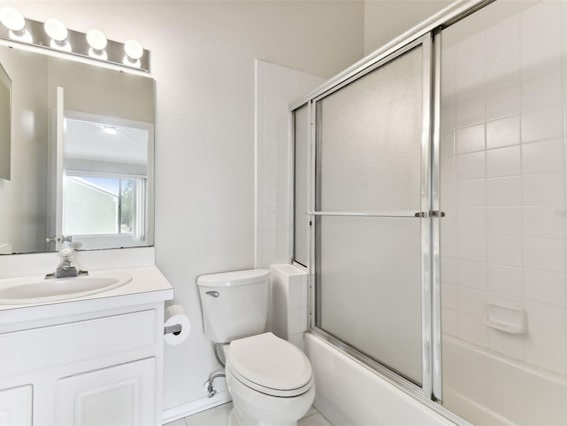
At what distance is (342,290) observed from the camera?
153 cm

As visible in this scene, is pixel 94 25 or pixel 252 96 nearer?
pixel 94 25

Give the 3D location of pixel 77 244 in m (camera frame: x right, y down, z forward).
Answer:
(-0.95, 0.14, 1.23)

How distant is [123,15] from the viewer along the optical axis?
4.48 feet

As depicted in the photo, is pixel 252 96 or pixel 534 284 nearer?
pixel 534 284

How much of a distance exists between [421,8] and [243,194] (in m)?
1.70

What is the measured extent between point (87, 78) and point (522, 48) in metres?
2.12

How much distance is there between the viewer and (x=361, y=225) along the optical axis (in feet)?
4.60

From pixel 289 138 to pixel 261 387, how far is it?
1425 mm

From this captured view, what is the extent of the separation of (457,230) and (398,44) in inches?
42.8

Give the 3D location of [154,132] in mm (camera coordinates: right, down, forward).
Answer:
(-681, -422, 1428)

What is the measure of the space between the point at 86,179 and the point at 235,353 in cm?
109

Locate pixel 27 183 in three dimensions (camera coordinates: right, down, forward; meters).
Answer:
(-1.13, -0.13, 1.18)

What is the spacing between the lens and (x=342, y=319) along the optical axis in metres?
1.52

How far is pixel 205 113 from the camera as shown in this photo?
1.57 m

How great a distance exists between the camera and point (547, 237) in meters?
1.34

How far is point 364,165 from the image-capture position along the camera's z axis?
137 centimetres

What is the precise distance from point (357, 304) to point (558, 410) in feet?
3.04

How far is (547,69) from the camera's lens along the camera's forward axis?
1.33 metres

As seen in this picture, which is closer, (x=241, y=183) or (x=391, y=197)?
(x=391, y=197)

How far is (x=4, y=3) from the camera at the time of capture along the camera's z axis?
1.13 m
